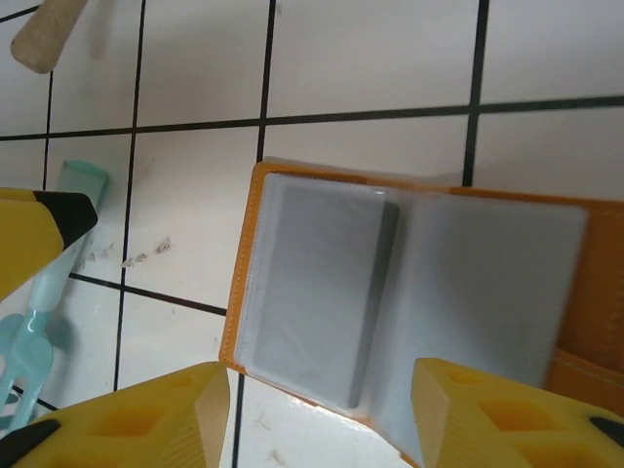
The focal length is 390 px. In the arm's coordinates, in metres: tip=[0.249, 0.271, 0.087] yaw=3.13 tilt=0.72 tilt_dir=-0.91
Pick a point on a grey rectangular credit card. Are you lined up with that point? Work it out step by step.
Grey rectangular credit card: at (322, 292)
Where the gripper would land if lowered straight down: (397, 337)
Offset right in the image ≈ -0.032 m
Offset up in the image ≈ 0.016 m
Image right, in the arm's axes = (cos(yaw), sin(yaw)) = (cos(3.13), sin(3.13)) = (-1.000, 0.012)
Image up, in the arm's axes = (-sin(yaw), cos(yaw)) = (-0.012, -1.000)
Move = offset right * image right + offset up * image up = -0.032 * (-1.000, 0.012) + 0.016 * (-0.012, -1.000) = (0.032, -0.016) m
Target = tip + move = (0.249, 0.271) + (0.032, -0.016) = (0.281, 0.255) m
Distance to move = sqrt(0.032^2 + (-0.016)^2) = 0.036 m
Lined up (within 0.02 m)? 0.036 >= 0.02, so no
